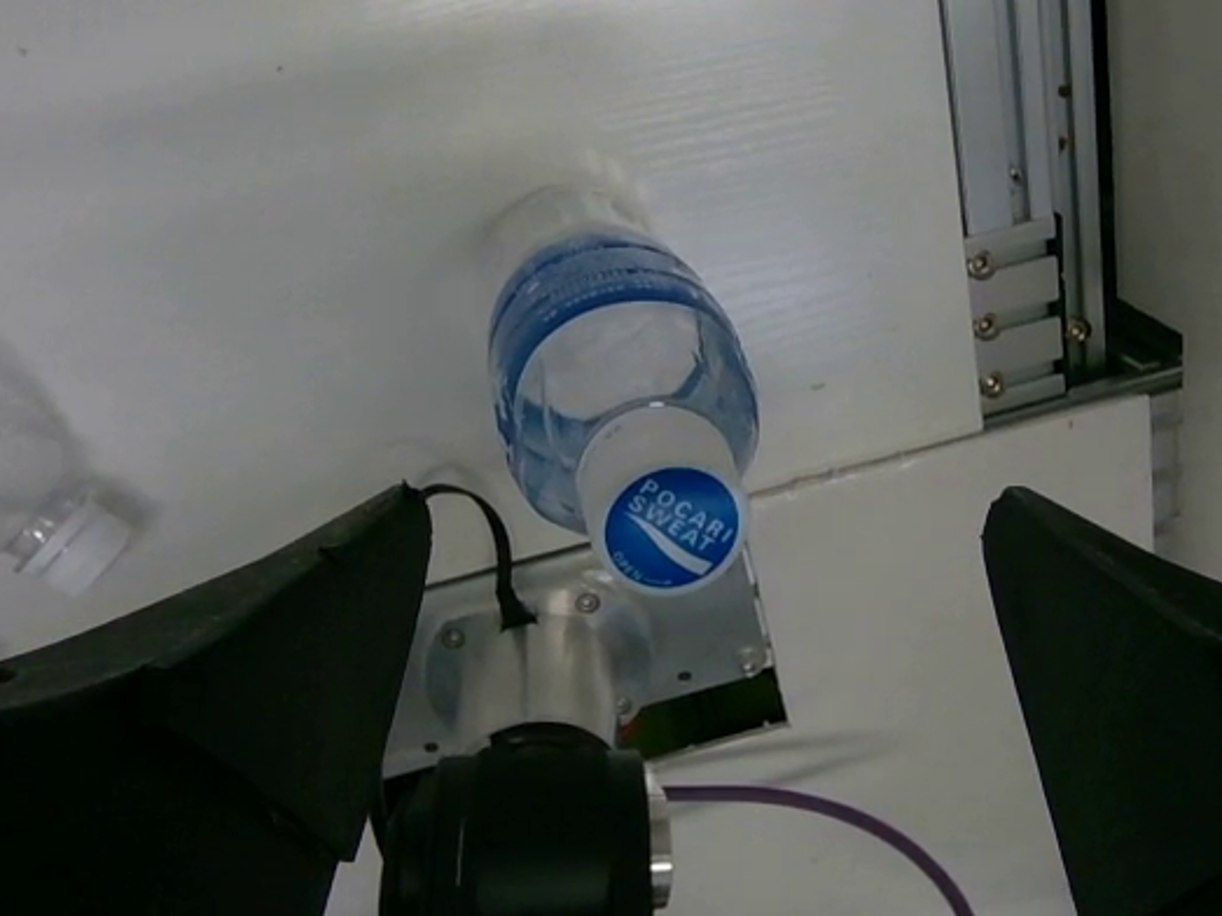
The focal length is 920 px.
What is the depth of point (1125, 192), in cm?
42.0
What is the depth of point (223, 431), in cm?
35.7
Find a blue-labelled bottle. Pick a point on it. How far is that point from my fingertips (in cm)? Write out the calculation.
Where the fingertips would meet: at (705, 500), depth ≈ 14.9 cm
Blue-labelled bottle: at (625, 396), depth ≈ 18.9 cm
Forward = object depth − fingertip depth = 18.9 − 14.9 = 4.0 cm
Right of the fingertips ≈ -1.7 cm
Down from the fingertips ≈ -1.6 cm
Total distance = √(forward² + right² + down²) = √(4.0² + (-1.7)² + (-1.6)²) = 4.6 cm
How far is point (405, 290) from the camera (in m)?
0.35
